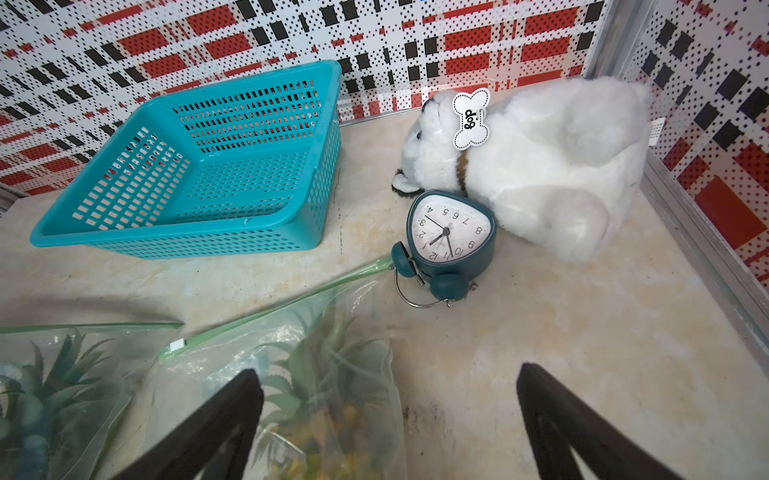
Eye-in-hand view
Operator: Where, right or left, would the white plush toy be in a left-right mirrored copy of the picture?
Robot: left
Operator: Someone sharing the camera's viewpoint is told to glance toward the white plush toy. With 12 o'clock straight ahead, should they glance nearer 3 o'clock or 9 o'clock?
Robot: 3 o'clock
Operator: After a horizontal flip of this photo, the gripper would be on which side of the teal clock: right or left?
Robot: right
